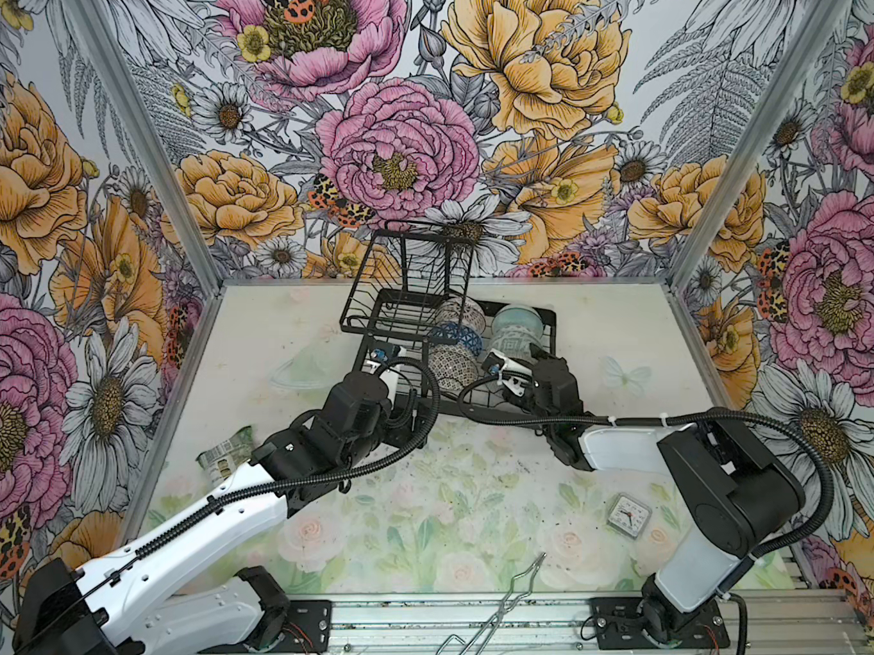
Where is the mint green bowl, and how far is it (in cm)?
(517, 316), 107.0 cm
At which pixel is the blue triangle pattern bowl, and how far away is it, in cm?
(468, 339), 107.1 cm
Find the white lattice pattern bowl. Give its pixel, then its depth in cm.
(466, 313), 111.8 cm
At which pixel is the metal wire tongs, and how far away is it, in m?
(454, 651), 0.735 m
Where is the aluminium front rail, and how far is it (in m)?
(552, 647), 0.747 m
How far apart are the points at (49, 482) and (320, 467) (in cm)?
49.8
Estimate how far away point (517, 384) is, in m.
0.83
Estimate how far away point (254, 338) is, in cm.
111.9
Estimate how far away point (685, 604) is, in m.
0.62
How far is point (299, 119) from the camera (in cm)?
95.3
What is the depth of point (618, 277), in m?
1.29
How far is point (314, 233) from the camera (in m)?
1.17
